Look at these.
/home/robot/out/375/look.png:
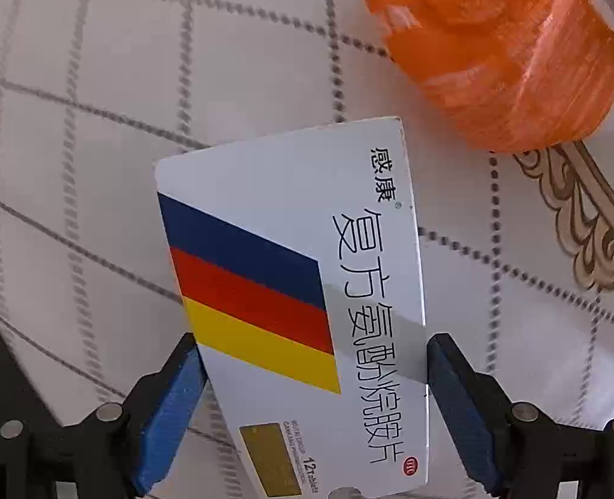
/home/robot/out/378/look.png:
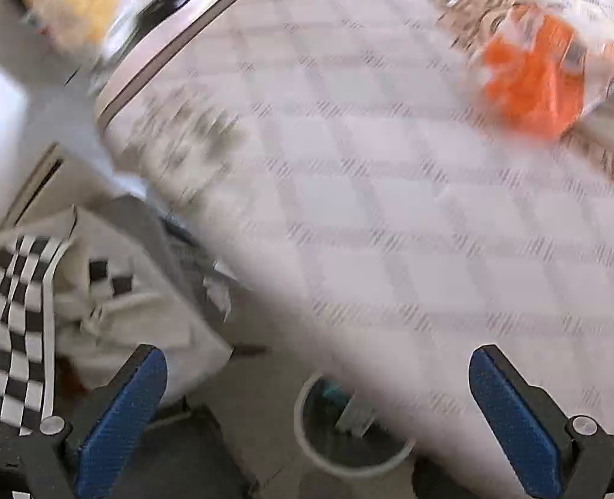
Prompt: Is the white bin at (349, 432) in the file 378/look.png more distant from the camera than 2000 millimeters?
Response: No

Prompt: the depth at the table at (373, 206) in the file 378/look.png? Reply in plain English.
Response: The table at (373, 206) in the file 378/look.png has a depth from the camera of 265 millimeters.

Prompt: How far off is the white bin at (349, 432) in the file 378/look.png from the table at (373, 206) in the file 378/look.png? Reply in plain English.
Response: The distance from the table at (373, 206) in the file 378/look.png to the white bin at (349, 432) in the file 378/look.png is 685 millimeters.

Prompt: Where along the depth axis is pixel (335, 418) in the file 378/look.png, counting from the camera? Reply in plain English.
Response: Judging by eye, pixel (335, 418) in the file 378/look.png is 813 millimeters from the camera.

